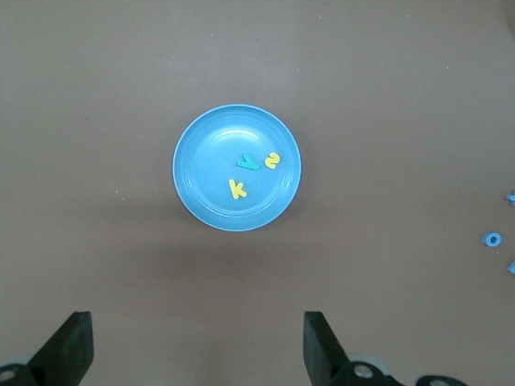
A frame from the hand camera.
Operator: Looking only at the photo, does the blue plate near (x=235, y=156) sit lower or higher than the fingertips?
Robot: higher
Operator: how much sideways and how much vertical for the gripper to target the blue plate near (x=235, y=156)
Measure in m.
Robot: 0.032 to the right and 0.069 up
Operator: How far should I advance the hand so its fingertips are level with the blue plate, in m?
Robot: 0.413
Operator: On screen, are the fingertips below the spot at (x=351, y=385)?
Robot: no
